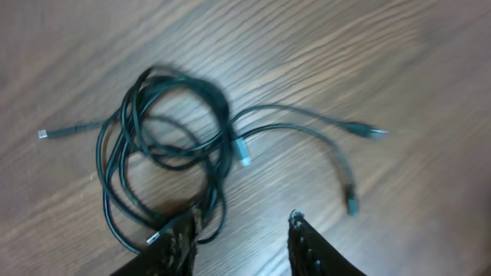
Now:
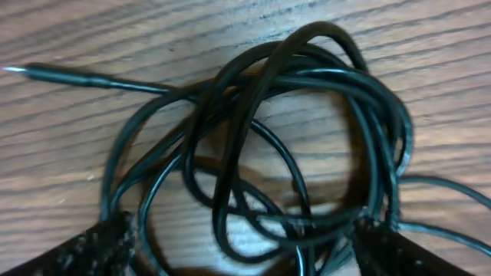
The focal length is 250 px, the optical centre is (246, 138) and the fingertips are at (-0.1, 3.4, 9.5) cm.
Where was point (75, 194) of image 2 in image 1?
[87, 191]
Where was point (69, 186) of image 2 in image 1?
[82, 188]
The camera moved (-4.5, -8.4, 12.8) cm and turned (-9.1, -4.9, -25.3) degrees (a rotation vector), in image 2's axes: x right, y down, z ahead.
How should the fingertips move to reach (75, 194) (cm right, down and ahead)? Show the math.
Same point in image 1: (87, 191)
Lens distortion: small
With the camera's turn undone = (87, 191) rotated by (9.1, 4.9, 25.3) degrees = (116, 86)
Shift in y = 86 − 194 = -108 px
Pixels from centre = 86 − 138 = -52 px
Depth = (focal length × move down − pixels from centre × move ahead) / shift = (250 × (-8.4) − (-52) × 12.8) / (-108) = (-2100 − (-665.6)) / (-108) = -1434.4 / (-108) = 13.3 cm
Right of the camera = (x − centre x) × depth / focal length = (75 − 246) × 13.3 / 250 = -9.1 cm
Down from the camera = (y − centre y) × depth / focal length = (194 − 138) × 13.3 / 250 = 3.0 cm
From the fingertips = (right, down, depth) − fingertips = (-9.1, 3.0, 13.3) − (-0.1, 3.4, 9.5) = (-9.0, -0.4, 3.8) cm
Between the fingers? no
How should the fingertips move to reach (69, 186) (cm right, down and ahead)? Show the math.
Same point in image 1: (82, 188)
Lens distortion: small
With the camera's turn undone = (82, 188) rotated by (9.1, 4.9, 25.3) degrees = (113, 81)
Shift in y = 81 − 186 = -105 px
Pixels from centre = 81 − 138 = -57 px
Depth = (focal length × move down − pixels from centre × move ahead) / shift = (250 × (-8.4) − (-57) × 12.8) / (-105) = (-2100 − (-729.6)) / (-105) = -1370.4 / (-105) = 13.1 cm
Right of the camera = (x − centre x) × depth / focal length = (69 − 246) × 13.1 / 250 = -9.3 cm
Down from the camera = (y − centre y) × depth / focal length = (186 − 138) × 13.1 / 250 = 2.5 cm
From the fingertips = (right, down, depth) − fingertips = (-9.3, 2.5, 13.1) − (-0.1, 3.4, 9.5) = (-9.2, -0.9, 3.6) cm
Between the fingers? no
